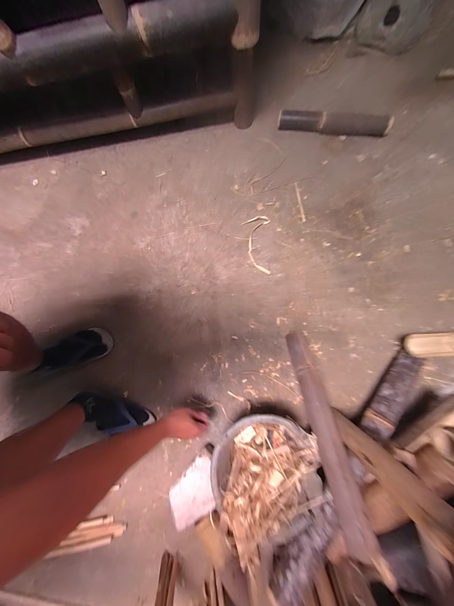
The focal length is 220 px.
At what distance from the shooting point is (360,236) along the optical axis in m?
0.825

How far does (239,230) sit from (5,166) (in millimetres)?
1044

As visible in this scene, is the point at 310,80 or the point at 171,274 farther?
the point at 310,80

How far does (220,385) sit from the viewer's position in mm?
735

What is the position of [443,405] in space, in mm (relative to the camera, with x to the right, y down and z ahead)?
(520, 246, 530)

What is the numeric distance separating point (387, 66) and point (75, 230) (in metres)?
1.560

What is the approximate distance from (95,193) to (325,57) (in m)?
1.236

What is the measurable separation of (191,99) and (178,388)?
1.060m

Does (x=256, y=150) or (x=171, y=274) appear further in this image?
(x=256, y=150)

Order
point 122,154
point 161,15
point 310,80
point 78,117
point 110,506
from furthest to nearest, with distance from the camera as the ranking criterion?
point 310,80
point 122,154
point 78,117
point 110,506
point 161,15

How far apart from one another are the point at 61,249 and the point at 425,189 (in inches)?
55.90

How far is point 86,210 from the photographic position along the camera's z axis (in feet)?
2.982

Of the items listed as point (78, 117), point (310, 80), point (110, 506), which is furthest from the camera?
point (310, 80)

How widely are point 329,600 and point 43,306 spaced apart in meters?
1.215

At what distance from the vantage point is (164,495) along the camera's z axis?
66.1cm

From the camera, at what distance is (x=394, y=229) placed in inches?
31.85

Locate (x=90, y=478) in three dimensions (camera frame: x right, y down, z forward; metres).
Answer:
(-0.208, 0.269, 0.338)

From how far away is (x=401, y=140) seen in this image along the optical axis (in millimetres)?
903

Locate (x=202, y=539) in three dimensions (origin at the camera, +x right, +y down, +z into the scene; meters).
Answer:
(-0.068, 0.665, 0.622)

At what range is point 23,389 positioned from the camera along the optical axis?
0.778 meters

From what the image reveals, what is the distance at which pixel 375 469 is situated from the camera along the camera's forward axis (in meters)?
0.397

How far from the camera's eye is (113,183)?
915 mm

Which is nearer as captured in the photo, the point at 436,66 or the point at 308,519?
the point at 308,519
